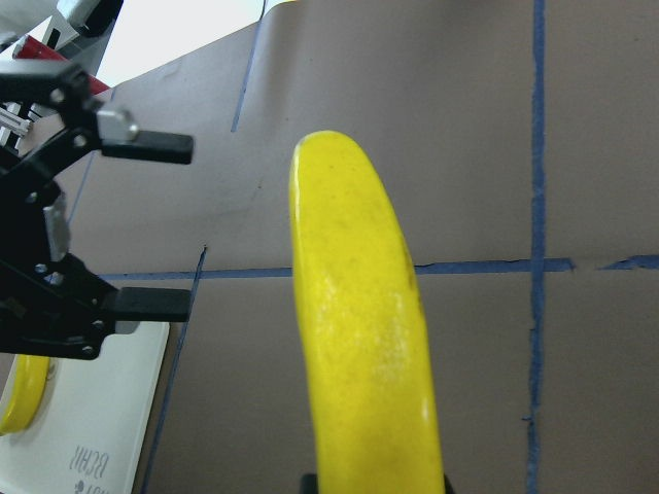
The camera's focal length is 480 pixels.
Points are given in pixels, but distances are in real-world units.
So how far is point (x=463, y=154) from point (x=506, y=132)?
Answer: 4.0 centimeters
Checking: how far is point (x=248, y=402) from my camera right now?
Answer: 47.7 centimeters
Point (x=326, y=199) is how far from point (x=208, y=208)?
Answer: 52.7 centimeters
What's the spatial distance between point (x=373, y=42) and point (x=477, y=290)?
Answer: 33.0 centimeters
